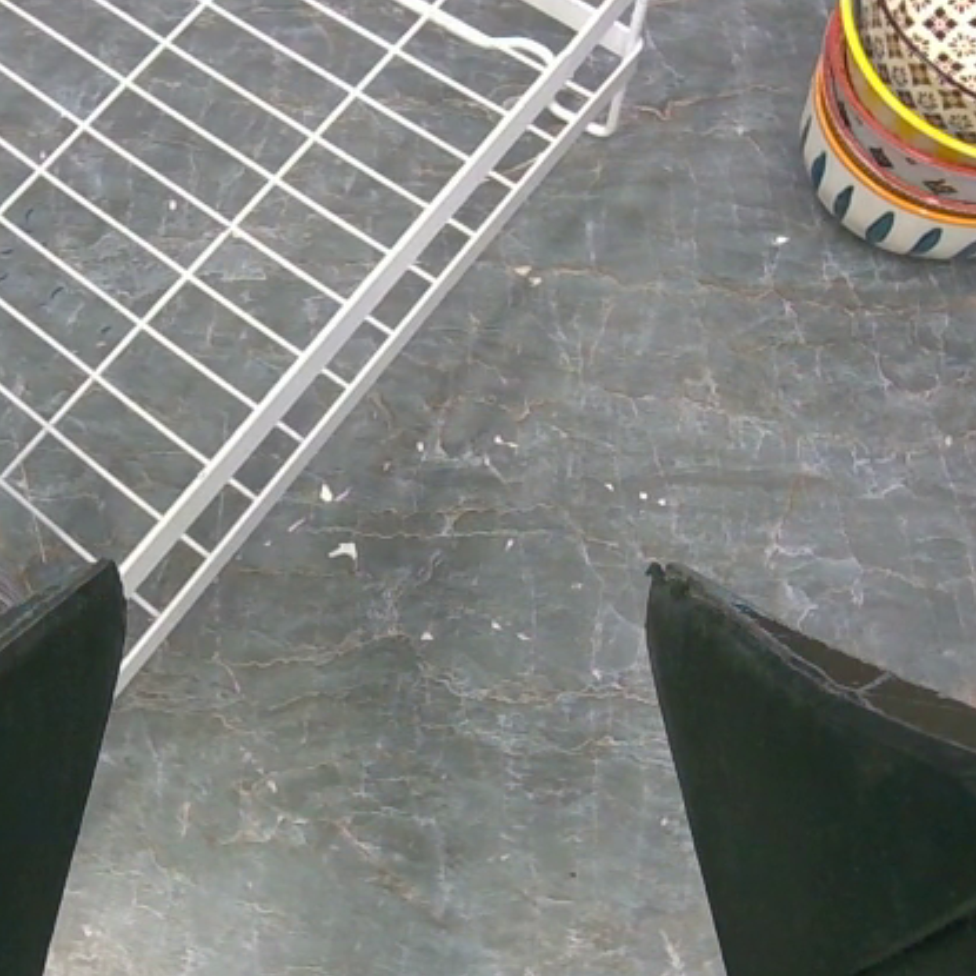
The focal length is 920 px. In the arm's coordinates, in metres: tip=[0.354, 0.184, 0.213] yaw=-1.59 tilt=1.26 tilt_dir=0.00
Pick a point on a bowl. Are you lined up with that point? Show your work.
Bowl: at (892, 111)
Spot straight below the gripper: (424, 735)
Offset right in the image ≈ 0.162 m
Offset up in the image ≈ 0.187 m
Image right, in the arm's axes = (cos(yaw), sin(yaw)) = (cos(-1.59), sin(-1.59)) = (-0.019, -1.000)
Image up, in the arm's axes = (-sin(yaw), cos(yaw)) = (1.000, -0.019)
Move = offset right × image right + offset up × image up = 0.162 × (-0.019, -1.000) + 0.187 × (1.000, -0.019) = (0.184, -0.166) m
Goal = tip + move = (0.354, 0.184) + (0.184, -0.166) = (0.538, 0.018) m
Length of the move = √(0.184² + (-0.166)²) = 0.248 m
Lined up (within 0.02 m)? 0.248 ≥ 0.02, so no
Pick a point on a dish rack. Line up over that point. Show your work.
Dish rack: at (76, 276)
Spot straight below the gripper: (424, 735)
Offset right in the image ≈ -0.149 m
Offset up in the image ≈ 0.196 m
Image right, in the arm's axes = (cos(yaw), sin(yaw)) = (cos(-1.59), sin(-1.59)) = (-0.019, -1.000)
Image up, in the arm's axes = (-sin(yaw), cos(yaw)) = (1.000, -0.019)
Move = offset right × image right + offset up × image up = -0.149 × (-0.019, -1.000) + 0.196 × (1.000, -0.019) = (0.199, 0.145) m
Goal = tip + move = (0.354, 0.184) + (0.199, 0.145) = (0.553, 0.329) m
Length of the move = √(0.199² + 0.145²) = 0.246 m
Already lined up (within 0.02 m)? 0.246 ≥ 0.02, so no
